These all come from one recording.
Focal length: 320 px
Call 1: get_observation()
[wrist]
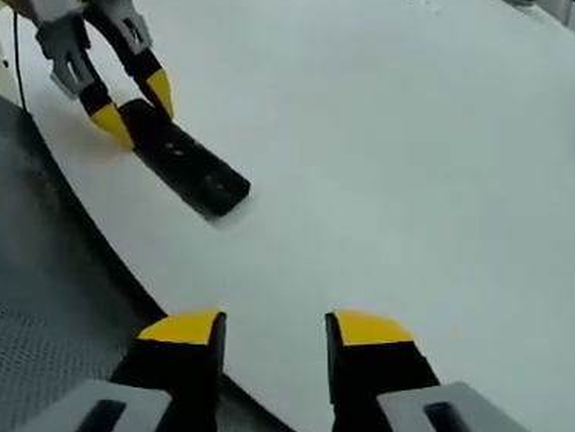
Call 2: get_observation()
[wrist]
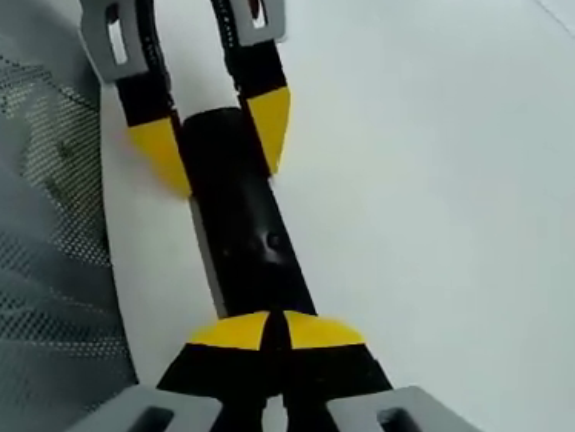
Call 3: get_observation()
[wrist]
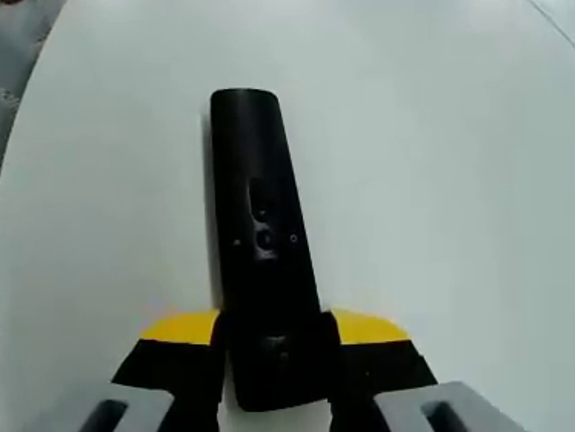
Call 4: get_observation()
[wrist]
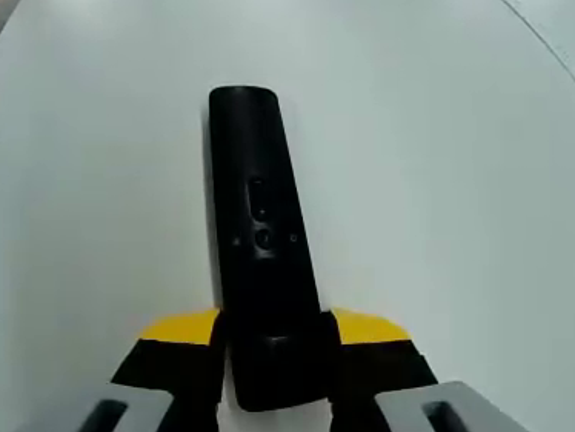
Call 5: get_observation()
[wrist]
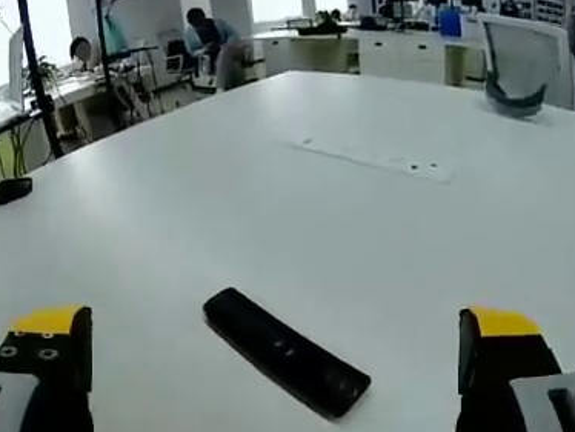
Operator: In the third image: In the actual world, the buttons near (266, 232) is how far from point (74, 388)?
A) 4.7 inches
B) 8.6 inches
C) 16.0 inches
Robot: A) 4.7 inches
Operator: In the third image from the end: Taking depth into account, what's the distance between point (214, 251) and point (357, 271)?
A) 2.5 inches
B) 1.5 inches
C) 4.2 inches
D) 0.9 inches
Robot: A) 2.5 inches
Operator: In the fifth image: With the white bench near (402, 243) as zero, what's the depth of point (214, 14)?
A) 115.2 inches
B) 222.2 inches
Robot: A) 115.2 inches
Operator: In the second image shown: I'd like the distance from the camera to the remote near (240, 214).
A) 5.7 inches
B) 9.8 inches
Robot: A) 5.7 inches
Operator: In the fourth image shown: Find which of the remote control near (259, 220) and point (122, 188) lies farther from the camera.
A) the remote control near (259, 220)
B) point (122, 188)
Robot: B) point (122, 188)
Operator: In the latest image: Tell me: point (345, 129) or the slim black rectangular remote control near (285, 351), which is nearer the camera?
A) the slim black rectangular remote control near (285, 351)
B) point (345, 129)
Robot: A) the slim black rectangular remote control near (285, 351)
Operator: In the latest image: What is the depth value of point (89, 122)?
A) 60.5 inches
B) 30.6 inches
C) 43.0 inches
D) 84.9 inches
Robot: D) 84.9 inches
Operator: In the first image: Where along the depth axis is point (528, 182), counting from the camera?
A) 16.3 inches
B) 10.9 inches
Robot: B) 10.9 inches
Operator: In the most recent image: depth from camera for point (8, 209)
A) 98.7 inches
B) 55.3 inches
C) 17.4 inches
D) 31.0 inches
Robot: C) 17.4 inches
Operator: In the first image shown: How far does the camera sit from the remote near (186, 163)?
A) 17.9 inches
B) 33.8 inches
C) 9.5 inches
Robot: C) 9.5 inches
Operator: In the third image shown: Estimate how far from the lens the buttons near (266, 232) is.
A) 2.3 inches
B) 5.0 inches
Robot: B) 5.0 inches
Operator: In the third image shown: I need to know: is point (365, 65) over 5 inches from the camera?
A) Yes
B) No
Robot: A) Yes
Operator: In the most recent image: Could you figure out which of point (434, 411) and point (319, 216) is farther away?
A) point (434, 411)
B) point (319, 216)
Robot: B) point (319, 216)
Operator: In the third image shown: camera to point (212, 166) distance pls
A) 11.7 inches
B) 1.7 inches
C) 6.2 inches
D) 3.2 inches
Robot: C) 6.2 inches
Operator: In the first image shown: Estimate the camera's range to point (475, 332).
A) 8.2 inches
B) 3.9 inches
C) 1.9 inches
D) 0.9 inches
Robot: A) 8.2 inches
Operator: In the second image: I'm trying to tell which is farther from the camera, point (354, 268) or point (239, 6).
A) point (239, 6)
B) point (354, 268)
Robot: B) point (354, 268)
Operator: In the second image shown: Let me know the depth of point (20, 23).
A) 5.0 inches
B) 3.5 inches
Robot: A) 5.0 inches
